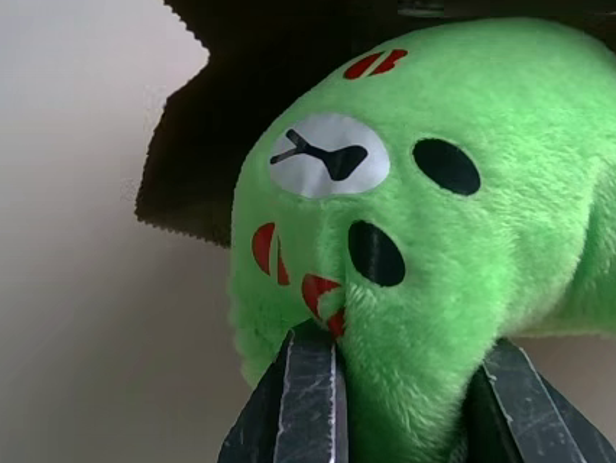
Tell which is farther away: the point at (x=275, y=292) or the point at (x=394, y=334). The point at (x=275, y=292).
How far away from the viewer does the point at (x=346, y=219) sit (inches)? 3.2 inches.
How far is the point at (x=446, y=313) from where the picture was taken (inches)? 2.9 inches.
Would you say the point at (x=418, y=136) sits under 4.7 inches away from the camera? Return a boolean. True
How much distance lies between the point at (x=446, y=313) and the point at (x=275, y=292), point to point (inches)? 1.3 inches.
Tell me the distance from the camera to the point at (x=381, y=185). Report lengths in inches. 3.2 inches.
